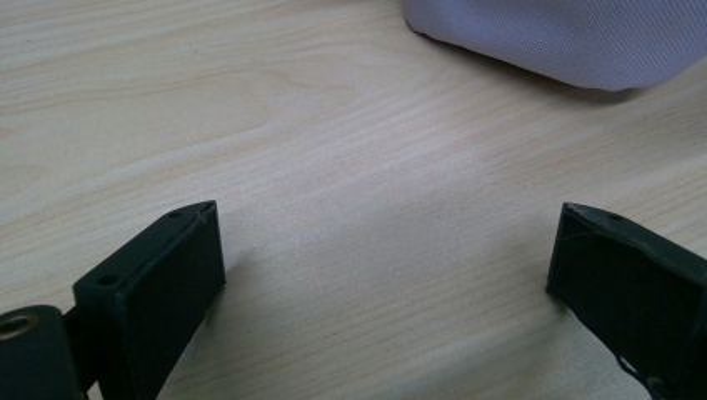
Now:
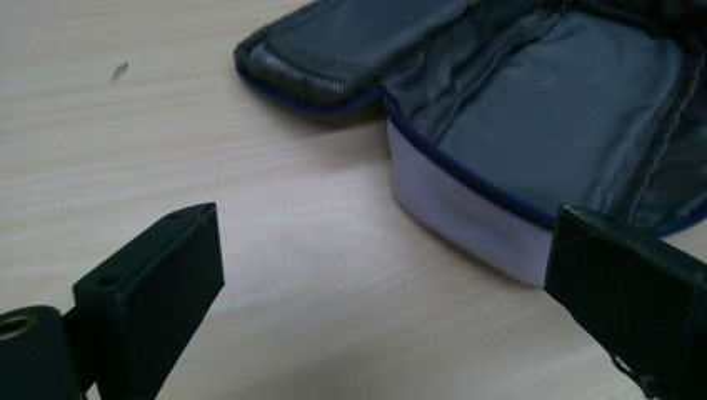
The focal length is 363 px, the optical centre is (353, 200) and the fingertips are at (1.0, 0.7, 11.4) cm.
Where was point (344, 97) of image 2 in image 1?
out of view
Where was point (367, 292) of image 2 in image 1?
[384, 121]
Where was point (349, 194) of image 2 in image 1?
[353, 27]
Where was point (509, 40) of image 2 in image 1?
out of view
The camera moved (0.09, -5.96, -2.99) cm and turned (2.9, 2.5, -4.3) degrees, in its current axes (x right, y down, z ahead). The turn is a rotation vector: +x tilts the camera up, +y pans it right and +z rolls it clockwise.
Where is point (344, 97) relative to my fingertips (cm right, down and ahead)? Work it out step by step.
In image 1: out of view, so can't triangulate
Depth ~ 16.9 cm
Right of the camera = (x - centre x) * depth / focal length = (344 - 353) * 16.9 / 363 = -0.4 cm
Down from the camera = (y - centre y) * depth / focal length = (97 - 200) * 16.9 / 363 = -4.8 cm
From the fingertips = (right, down, depth) - fingertips = (-0.4, -4.8, 16.9) - (1.0, 0.7, 11.4) = (-1.4, -5.5, 5.5) cm
Between the fingers? no
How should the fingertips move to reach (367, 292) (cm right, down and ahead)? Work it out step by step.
In image 1: (384, 121)
Lens distortion: small
With the camera's turn undone = (384, 121) rotated by (-2.9, -2.5, 4.3) degrees = (373, 142)
Shift in y = 142 - 292 = -150 px
Pixels from centre = 142 - 200 = -58 px
Depth = (focal length * move down - pixels from centre * move ahead) / shift = (363 * (-5.96) - (-58) * (-2.99)) / (-150) = (-2163.48 - 173.42) / (-150) = -2336.9 / (-150) = 15.6 cm
Right of the camera = (x - centre x) * depth / focal length = (367 - 353) * 15.6 / 363 = 0.6 cm
Down from the camera = (y - centre y) * depth / focal length = (292 - 200) * 15.6 / 363 = 4.0 cm
From the fingertips = (right, down, depth) - fingertips = (0.6, 4.0, 15.6) - (1.0, 0.7, 11.4) = (-0.4, 3.3, 4.2) cm
Between the fingers? no
